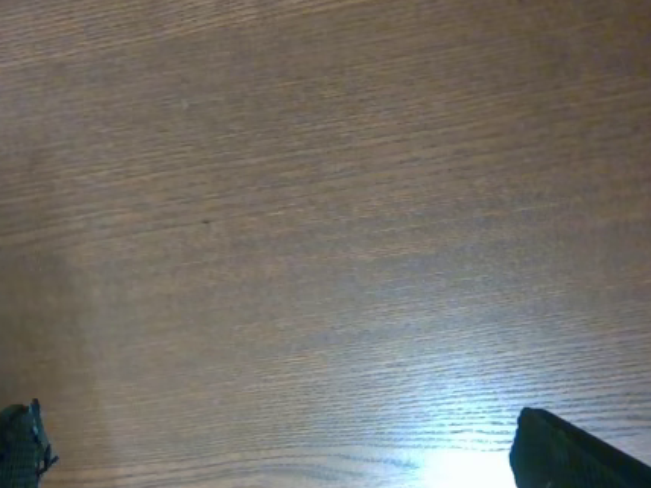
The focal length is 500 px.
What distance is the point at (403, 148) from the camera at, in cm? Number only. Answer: 29.2
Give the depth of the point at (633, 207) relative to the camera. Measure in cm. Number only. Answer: 30.2
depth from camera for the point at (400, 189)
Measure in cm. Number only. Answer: 29.4
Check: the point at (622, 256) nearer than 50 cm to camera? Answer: yes
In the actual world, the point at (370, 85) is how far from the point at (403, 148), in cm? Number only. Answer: 4.0
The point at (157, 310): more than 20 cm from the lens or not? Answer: yes
